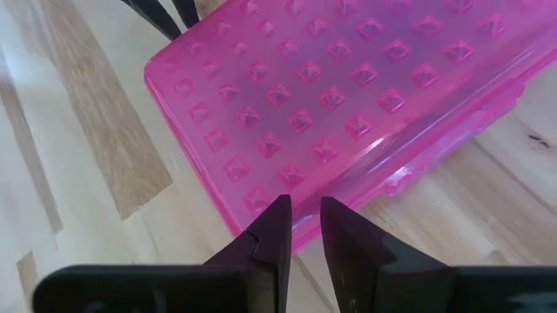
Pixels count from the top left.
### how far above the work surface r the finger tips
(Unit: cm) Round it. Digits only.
6

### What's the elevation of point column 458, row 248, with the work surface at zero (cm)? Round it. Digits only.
0

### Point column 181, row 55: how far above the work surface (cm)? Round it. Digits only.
6

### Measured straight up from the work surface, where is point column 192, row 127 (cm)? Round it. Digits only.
6

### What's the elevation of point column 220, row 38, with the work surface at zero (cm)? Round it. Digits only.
6

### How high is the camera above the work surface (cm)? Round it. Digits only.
17

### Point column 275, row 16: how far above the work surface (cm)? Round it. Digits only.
6

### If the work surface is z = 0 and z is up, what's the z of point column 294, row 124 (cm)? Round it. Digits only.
6

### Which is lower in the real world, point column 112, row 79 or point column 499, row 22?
point column 112, row 79

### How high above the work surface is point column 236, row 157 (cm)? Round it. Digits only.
6

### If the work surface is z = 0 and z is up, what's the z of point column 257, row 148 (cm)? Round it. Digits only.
6

